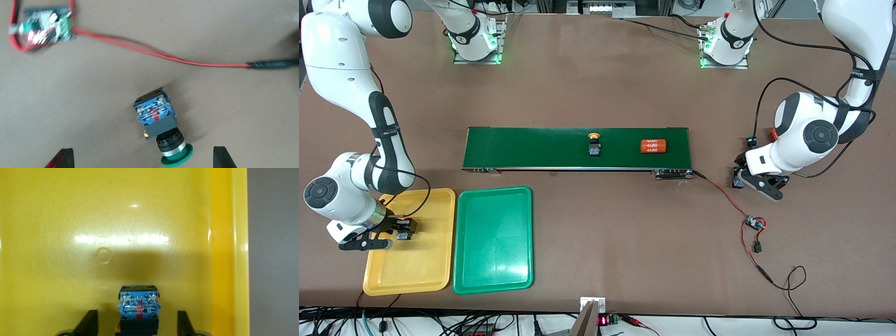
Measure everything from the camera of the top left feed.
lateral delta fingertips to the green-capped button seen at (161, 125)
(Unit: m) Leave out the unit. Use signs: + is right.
0.012
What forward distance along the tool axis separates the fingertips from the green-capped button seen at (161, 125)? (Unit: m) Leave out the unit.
0.078
